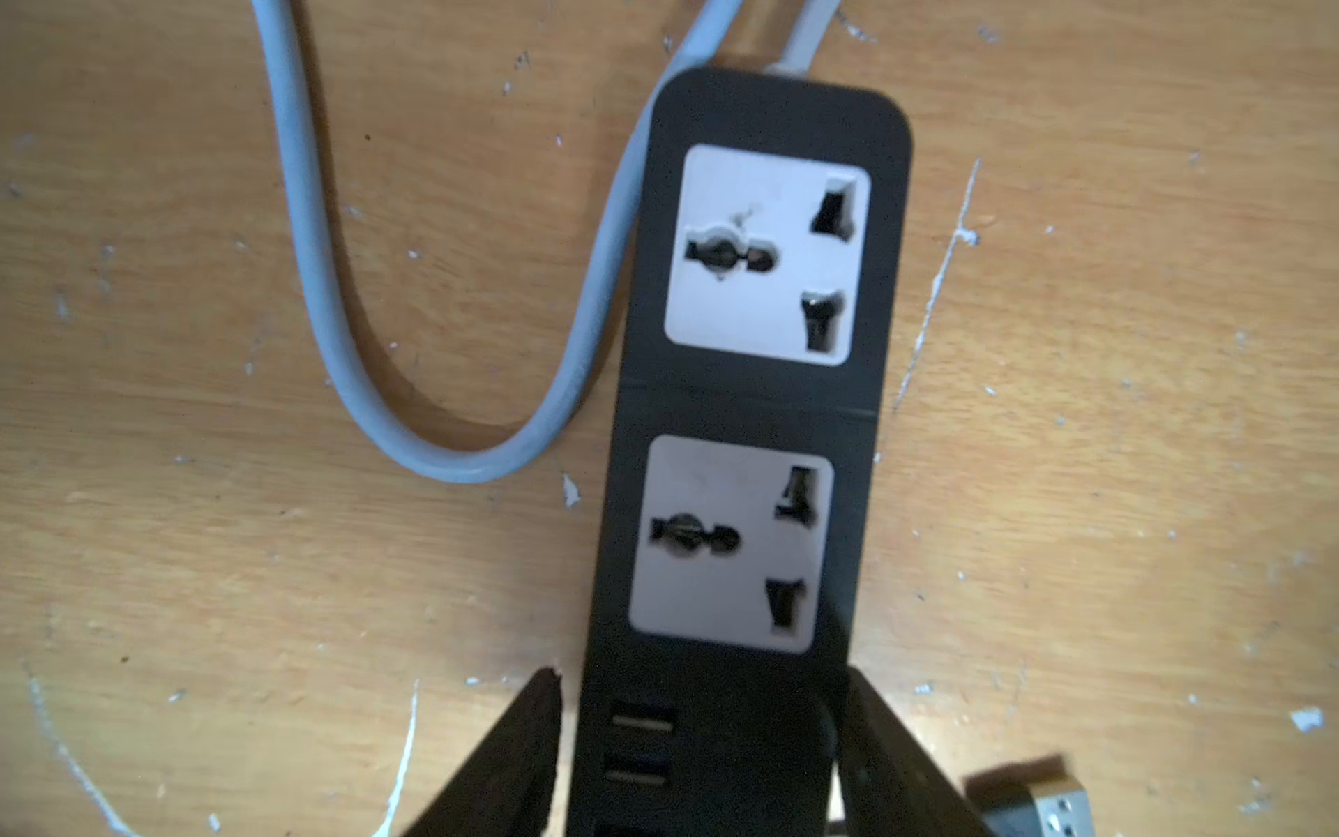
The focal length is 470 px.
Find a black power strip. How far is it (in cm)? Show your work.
Pixel: (754, 404)
Endpoints: (610, 448), (870, 479)
Apparent size = sqrt((870 - 610)**2 + (479 - 448)**2) = 262 px
Real size ~ 4.5 cm
Distance from the camera = focal length * real size / apparent size = 470 * 4.5 / 262 = 8.1 cm
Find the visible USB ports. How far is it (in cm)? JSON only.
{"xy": [644, 722], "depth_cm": 8.2}
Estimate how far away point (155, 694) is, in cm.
11.5
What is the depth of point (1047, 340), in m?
0.113
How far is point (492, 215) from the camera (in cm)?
11.2
